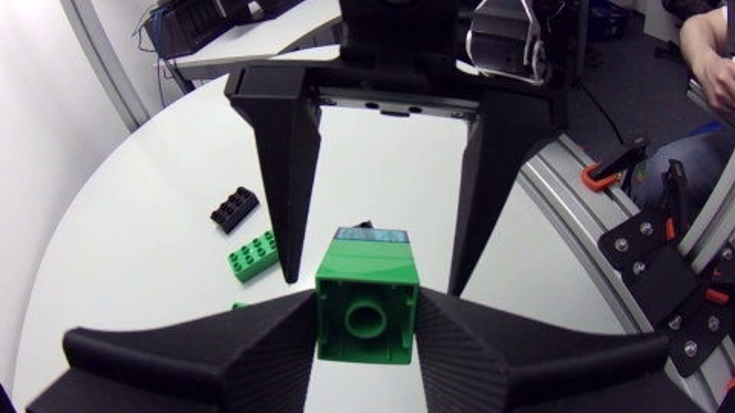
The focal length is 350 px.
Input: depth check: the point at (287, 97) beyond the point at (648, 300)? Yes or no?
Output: no
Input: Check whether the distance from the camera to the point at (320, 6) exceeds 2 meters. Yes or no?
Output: no
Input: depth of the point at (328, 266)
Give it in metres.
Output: 0.106 meters
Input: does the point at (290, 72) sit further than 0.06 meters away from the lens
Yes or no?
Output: yes
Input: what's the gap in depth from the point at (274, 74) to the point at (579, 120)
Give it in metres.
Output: 1.344 meters
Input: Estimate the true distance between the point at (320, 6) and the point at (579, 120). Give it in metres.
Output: 1.333 meters
